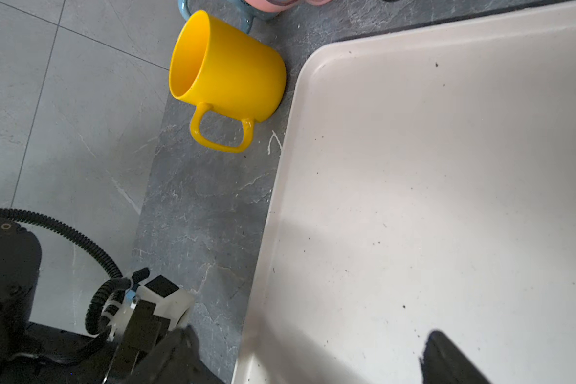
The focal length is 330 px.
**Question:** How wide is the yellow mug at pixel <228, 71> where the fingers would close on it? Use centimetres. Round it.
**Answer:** 11 centimetres.

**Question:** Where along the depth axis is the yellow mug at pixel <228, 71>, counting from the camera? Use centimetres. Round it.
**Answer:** 30 centimetres.

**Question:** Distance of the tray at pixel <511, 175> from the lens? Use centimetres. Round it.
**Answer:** 19 centimetres.

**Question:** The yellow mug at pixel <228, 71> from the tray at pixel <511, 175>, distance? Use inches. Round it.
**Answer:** 9 inches.

